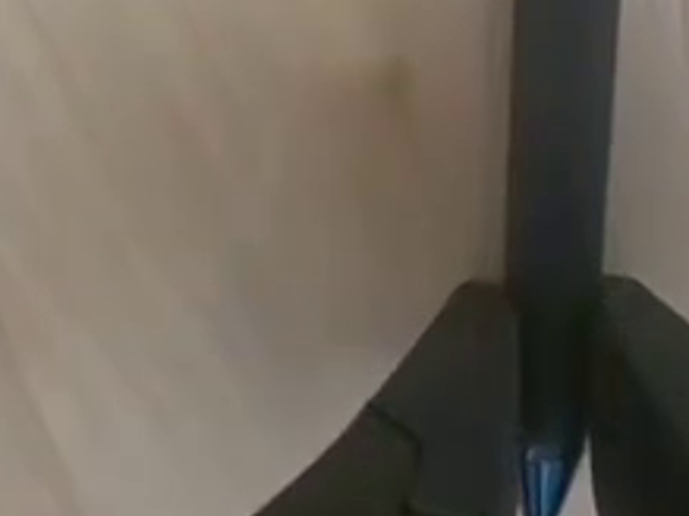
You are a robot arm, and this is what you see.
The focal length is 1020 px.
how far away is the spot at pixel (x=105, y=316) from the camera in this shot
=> 8.6 centimetres
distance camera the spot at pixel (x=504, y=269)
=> 8.7 centimetres
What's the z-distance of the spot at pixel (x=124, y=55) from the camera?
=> 8.1 centimetres
